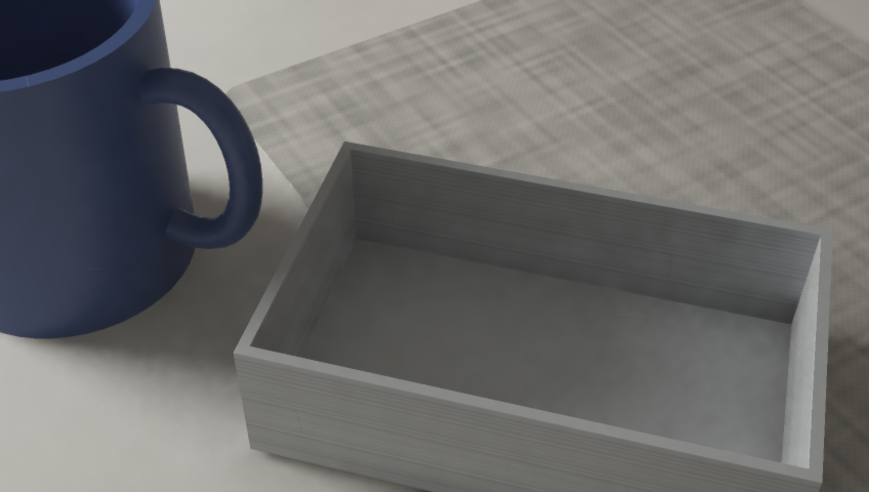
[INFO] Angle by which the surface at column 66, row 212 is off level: 89 degrees
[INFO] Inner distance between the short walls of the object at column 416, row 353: 142 millimetres
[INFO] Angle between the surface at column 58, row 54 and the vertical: 1 degree
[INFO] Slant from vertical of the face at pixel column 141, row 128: 1 degree
